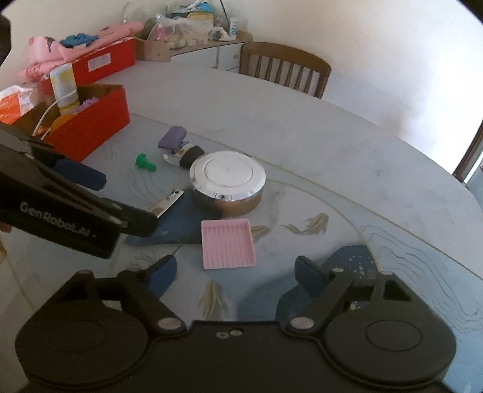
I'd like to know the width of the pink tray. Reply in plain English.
The breadth of the pink tray is about 4.3 cm.
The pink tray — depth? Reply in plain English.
The camera's distance to the pink tray comes out to 18.6 cm.
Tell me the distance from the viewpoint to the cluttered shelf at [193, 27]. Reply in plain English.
From where the picture was taken, the cluttered shelf is about 62.8 cm away.
